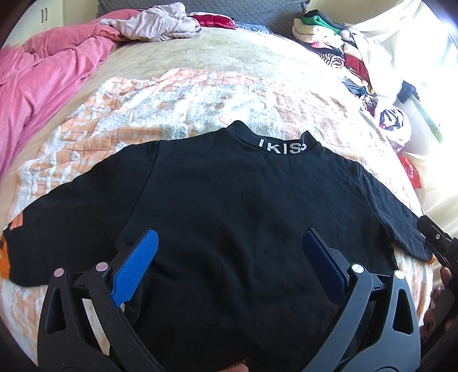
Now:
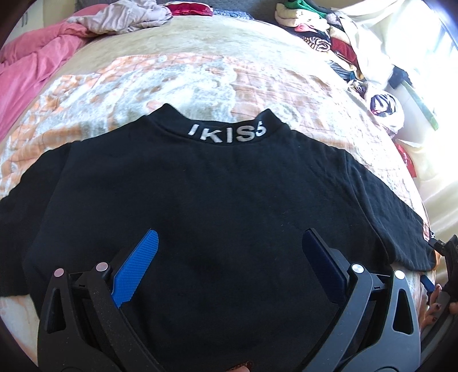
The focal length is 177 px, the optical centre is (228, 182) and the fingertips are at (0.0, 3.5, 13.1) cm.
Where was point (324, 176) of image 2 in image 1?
[343, 179]
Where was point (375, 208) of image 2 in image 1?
[379, 204]
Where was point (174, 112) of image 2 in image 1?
[245, 128]
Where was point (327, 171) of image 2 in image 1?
[346, 176]
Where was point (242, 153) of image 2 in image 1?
[293, 161]
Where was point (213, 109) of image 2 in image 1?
[268, 127]
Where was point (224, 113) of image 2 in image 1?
[276, 131]
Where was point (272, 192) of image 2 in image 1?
[313, 188]
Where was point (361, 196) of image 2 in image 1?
[369, 195]
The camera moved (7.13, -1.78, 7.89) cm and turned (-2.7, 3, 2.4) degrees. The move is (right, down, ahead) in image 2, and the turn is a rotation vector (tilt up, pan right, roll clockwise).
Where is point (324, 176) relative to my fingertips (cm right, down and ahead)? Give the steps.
Same point in image 1: (343, 179)
Lens distortion: significant, but it mostly cancels in the depth
Without the rotation = (343, 179) rotated by (2.7, -3, -2.4) degrees = (330, 166)
Parallax in y = 166 - 176 = -10 px
Pixels from centre = 166 - 182 = -16 px
Depth = (focal length × move down - pixels from centre × move ahead) / parallax = (177 × (-1.78) - (-16) × 7.89) / (-10) = (-315.06 - (-126.24)) / (-10) = -188.82 / (-10) = 18.9 cm
Right of the camera ≈ 11.4 cm
Down from the camera ≈ -0.8 cm
Offset = (right, down, depth) - fingertips = (11.4, -0.8, 18.9) - (0.0, 3.5, 13.1) = (11.4, -4.3, 5.8) cm
Between the fingers? no
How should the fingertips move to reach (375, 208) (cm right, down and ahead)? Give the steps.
Same point in image 1: (379, 204)
Lens distortion: significant, but it mostly cancels in the depth
Without the rotation = (379, 204) rotated by (2.7, -3, -2.4) degrees = (364, 189)
Parallax in y = 189 - 208 = -19 px
Pixels from centre = 189 - 182 = 7 px
Depth = (focal length × move down - pixels from centre × move ahead) / parallax = (177 × (-1.78) - 7 × 7.89) / (-19) = (-315.06 - 55.23) / (-19) = -370.29 / (-19) = 19.5 cm
Right of the camera ≈ 22.1 cm
Down from the camera ≈ 3.8 cm
Offset = (right, down, depth) - fingertips = (22.1, 3.8, 19.5) - (0.0, 3.5, 13.1) = (22.1, 0.3, 6.4) cm
Between the fingers? no
